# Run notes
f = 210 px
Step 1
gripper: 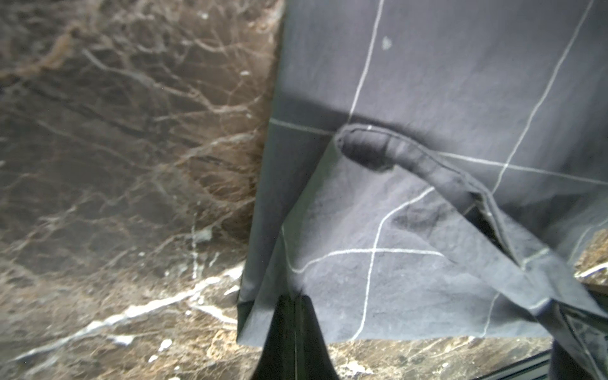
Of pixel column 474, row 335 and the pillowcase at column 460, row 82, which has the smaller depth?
The closer one is the pillowcase at column 460, row 82.
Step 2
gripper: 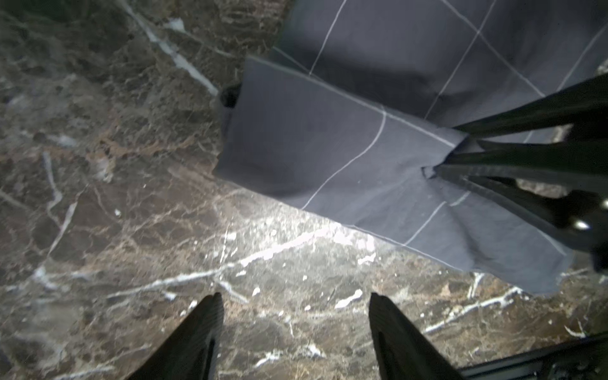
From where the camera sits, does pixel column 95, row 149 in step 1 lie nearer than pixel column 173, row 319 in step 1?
Yes.
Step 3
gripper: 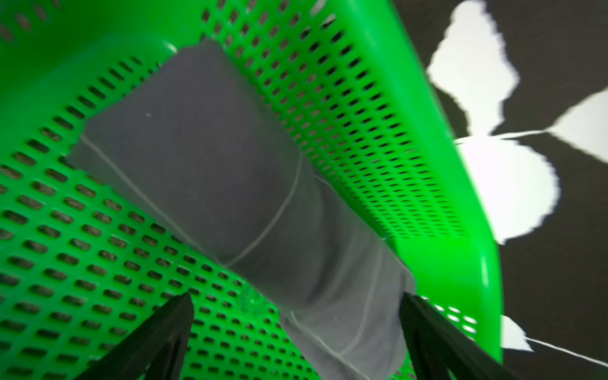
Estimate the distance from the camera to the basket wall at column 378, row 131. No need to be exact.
Roughly 132 mm from the viewpoint.
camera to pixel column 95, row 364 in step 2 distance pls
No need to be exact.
The depth is 185 mm.
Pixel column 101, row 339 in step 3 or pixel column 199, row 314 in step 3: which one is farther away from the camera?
Pixel column 199, row 314 in step 3 is deeper.
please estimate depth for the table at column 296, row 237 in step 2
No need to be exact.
183 mm.
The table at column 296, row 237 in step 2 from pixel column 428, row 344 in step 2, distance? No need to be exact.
About 124 mm, straight-line.
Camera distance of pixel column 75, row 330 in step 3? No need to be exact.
97 mm or so.
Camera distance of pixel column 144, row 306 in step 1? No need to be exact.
Somewhere near 105 mm.
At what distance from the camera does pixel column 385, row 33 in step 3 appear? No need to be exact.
Maybe 99 mm.
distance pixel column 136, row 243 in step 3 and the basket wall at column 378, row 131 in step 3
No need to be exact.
roughly 150 mm
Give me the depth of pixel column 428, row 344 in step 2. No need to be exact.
About 67 mm from the camera.
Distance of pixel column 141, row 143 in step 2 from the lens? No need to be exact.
144 mm.
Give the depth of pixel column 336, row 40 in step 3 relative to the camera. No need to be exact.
Looks like 106 mm.
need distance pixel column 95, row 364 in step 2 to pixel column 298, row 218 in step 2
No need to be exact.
Just about 213 mm.
